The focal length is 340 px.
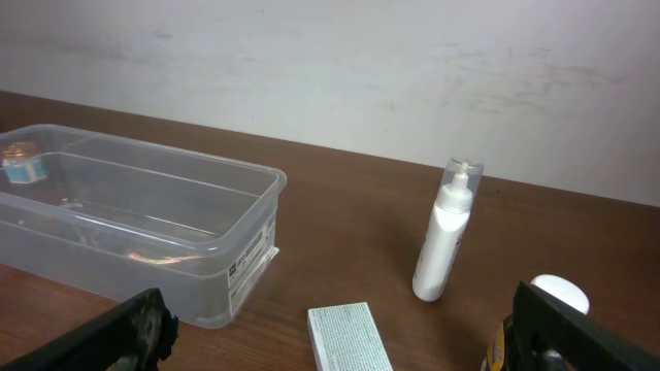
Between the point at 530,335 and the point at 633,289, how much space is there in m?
0.395

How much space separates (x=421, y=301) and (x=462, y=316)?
3.8 centimetres

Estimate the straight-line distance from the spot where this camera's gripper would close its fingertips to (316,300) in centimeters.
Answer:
23.1

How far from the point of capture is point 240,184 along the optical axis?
0.343 m

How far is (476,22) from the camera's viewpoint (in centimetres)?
49.1

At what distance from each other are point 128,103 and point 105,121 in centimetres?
6.8

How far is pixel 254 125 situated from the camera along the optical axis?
2.195 feet

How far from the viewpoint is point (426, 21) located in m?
0.508

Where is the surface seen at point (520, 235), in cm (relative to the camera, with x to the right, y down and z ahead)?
(24.9, 6.6, 42.9)

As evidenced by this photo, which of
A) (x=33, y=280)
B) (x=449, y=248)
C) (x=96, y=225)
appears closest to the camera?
(x=96, y=225)

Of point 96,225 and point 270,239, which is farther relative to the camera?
point 270,239

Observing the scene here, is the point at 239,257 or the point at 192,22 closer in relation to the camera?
the point at 239,257

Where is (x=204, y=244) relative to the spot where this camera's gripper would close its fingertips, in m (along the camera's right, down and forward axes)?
(-0.084, 0.007, 0.136)

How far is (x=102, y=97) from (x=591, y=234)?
0.946 meters

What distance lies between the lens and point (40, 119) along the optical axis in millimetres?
672

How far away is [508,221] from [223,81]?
0.549 m

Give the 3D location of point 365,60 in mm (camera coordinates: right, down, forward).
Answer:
(64, -207, 557)

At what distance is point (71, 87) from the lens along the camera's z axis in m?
0.754

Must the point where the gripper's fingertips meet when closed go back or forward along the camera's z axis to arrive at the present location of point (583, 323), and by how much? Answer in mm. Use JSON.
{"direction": "back", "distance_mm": 25}

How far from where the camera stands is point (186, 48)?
638mm

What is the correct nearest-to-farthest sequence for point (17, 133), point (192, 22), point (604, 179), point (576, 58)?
point (17, 133), point (576, 58), point (604, 179), point (192, 22)

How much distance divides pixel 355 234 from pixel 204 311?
197 millimetres

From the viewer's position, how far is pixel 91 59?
706 mm

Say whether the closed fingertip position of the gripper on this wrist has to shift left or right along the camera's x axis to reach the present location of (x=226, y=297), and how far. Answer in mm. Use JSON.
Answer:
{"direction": "left", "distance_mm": 79}

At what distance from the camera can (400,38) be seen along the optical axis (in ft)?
1.733

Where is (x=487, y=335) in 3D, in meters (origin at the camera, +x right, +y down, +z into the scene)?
(0.140, 0.133, 0.291)

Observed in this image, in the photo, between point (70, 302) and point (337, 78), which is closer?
point (70, 302)
